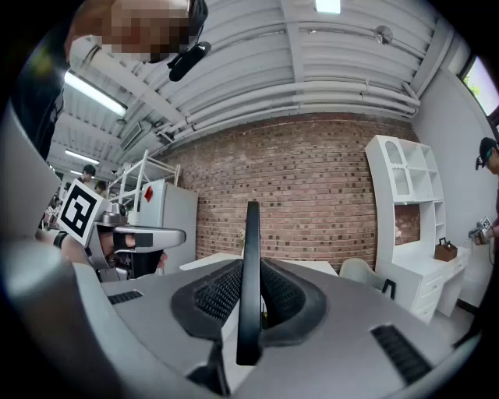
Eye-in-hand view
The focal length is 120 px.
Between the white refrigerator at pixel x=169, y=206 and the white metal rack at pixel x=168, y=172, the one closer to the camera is the white refrigerator.
